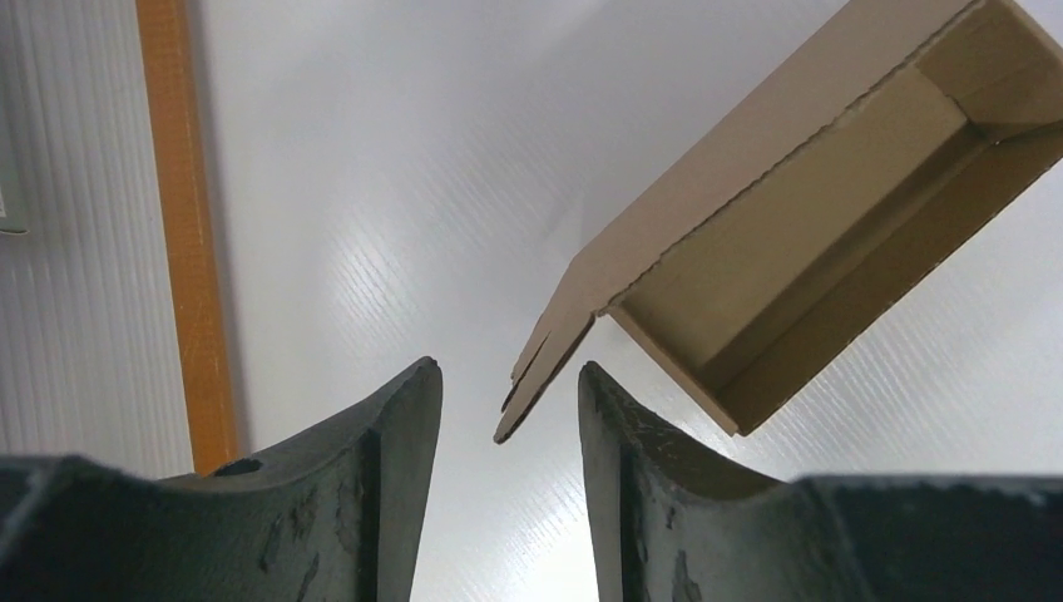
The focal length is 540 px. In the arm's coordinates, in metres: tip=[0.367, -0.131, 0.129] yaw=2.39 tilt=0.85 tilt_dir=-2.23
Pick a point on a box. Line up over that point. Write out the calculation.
Box: pixel (802, 213)
Spot straight below the gripper: (542, 331)
Error right in the picture ≈ 0.120 m
Error up in the picture ≈ 0.056 m
Picture right, in the arm's axes = (cos(yaw), sin(yaw)) = (cos(2.39), sin(2.39)) = (-0.731, 0.683)
Picture up, in the arm's axes = (-sin(yaw), cos(yaw)) = (-0.683, -0.731)
Move = error right * picture right + error up * picture up = 0.120 * (-0.731, 0.683) + 0.056 * (-0.683, -0.731) = (-0.126, 0.041) m
New position = tip + move = (0.367, -0.131) + (-0.126, 0.041) = (0.241, -0.090) m
Length of the move = sqrt((-0.126)^2 + 0.041^2) = 0.133 m
Lined up before the move (within 0.02 m)? 0.133 >= 0.02, so no
